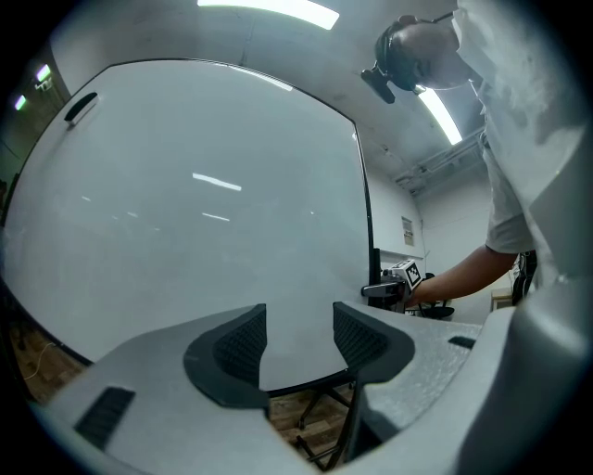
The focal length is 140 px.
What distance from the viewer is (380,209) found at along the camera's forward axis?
7.096 feet

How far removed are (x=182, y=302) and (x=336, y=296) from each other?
296 millimetres

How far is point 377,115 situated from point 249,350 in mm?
2783

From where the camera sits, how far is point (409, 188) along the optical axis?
2.760 metres

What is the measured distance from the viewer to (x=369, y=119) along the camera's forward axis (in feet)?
5.565

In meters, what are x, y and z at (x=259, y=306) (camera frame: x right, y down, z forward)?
(-0.026, 0.048, 0.088)

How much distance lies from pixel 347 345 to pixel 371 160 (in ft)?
9.844

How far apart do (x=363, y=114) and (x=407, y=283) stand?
2.517 meters

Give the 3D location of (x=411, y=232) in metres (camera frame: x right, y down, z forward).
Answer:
(2.405, -0.078, 2.494)

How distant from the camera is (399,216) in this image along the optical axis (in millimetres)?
2393

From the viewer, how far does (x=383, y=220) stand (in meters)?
2.130

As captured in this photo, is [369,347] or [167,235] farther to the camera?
[167,235]

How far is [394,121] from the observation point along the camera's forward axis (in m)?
1.627

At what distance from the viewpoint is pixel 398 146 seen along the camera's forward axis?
6.615 feet

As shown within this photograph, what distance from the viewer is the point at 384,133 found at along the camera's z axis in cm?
186.0

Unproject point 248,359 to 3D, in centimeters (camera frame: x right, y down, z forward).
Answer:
(-2.8, 6.9, 6.1)

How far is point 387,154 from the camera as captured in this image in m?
1.947

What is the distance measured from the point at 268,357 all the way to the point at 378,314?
26.6cm

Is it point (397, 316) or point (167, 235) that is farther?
point (167, 235)
